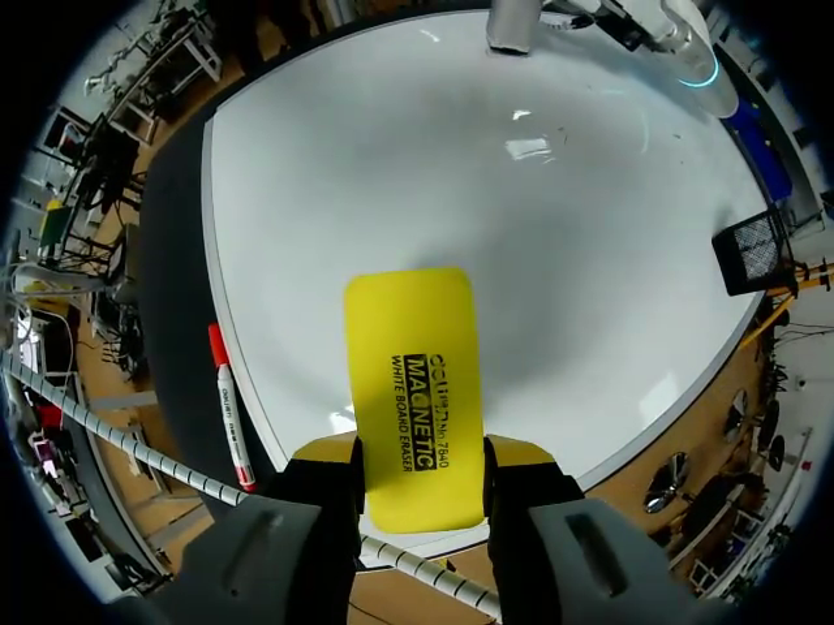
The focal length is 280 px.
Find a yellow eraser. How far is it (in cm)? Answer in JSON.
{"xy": [409, 319], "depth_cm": 10.0}
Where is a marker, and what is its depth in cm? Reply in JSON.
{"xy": [218, 350], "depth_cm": 18.7}
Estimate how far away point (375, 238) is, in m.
0.19
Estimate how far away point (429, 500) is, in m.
0.09
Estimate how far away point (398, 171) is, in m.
0.19
